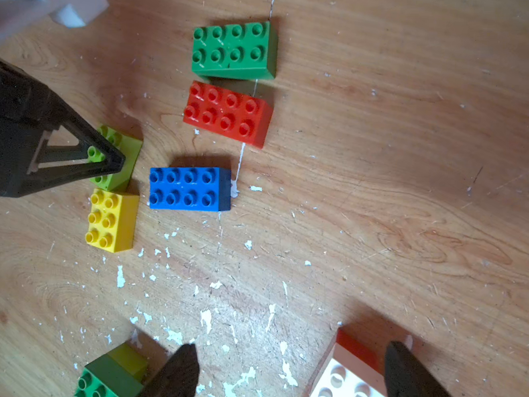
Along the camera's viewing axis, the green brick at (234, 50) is 20.0 cm out.
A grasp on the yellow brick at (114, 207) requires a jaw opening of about 4.1 cm.
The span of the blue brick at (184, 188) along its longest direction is 6.8 cm.
